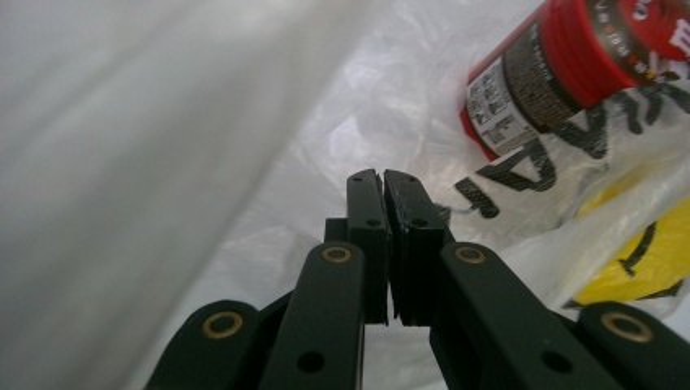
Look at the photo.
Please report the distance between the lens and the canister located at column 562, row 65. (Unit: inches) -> 5.0 inches
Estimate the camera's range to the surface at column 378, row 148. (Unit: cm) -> 16.9 centimeters
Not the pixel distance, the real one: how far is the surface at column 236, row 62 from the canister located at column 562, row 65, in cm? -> 14.1 centimeters
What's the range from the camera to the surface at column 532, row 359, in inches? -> 1.9 inches
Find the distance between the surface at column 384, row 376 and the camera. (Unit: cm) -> 14.8 centimeters
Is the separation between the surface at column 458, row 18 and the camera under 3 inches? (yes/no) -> no
